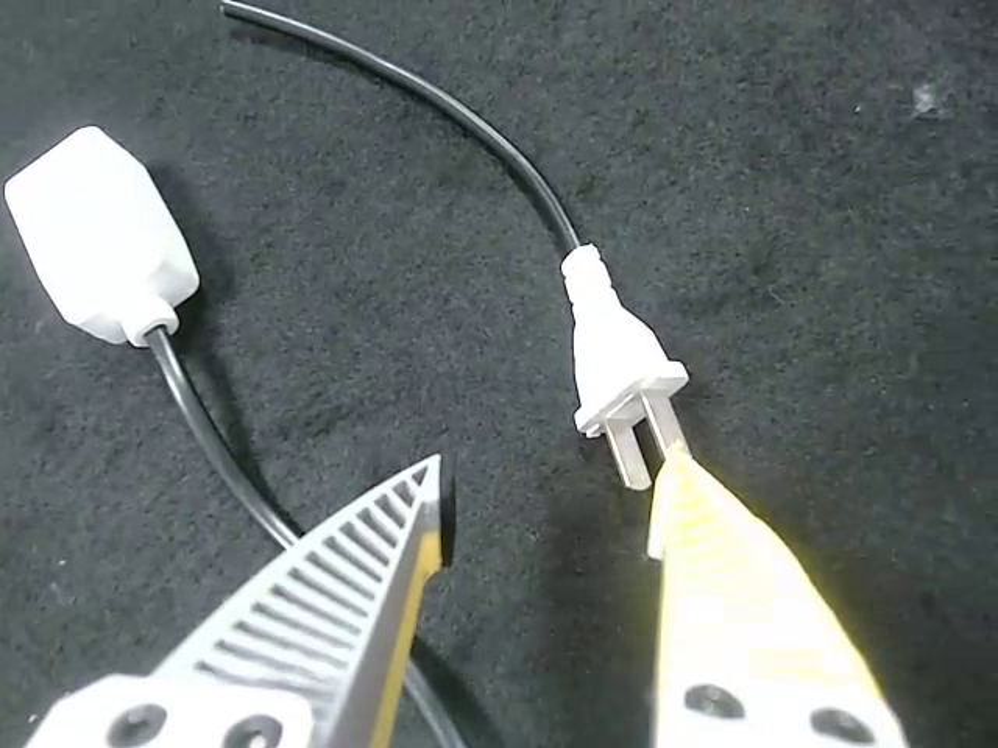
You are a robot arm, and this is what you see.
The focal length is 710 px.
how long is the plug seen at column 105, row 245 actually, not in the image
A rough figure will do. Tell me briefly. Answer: Somewhere around 52 millimetres.
